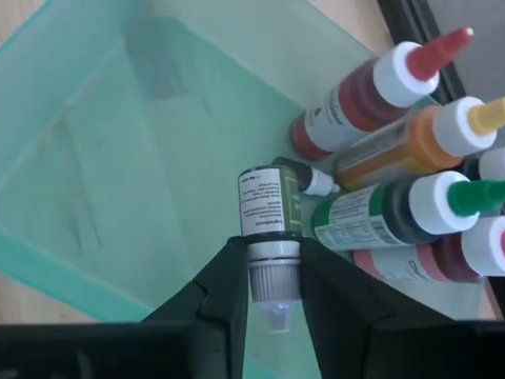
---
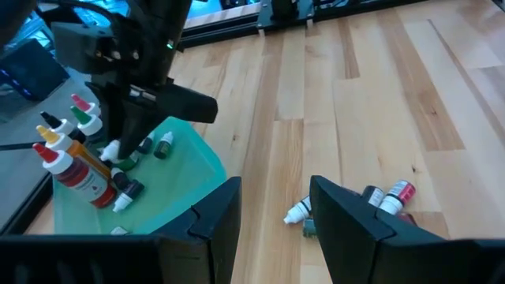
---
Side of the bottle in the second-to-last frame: right.
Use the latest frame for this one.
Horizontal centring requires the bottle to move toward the right.
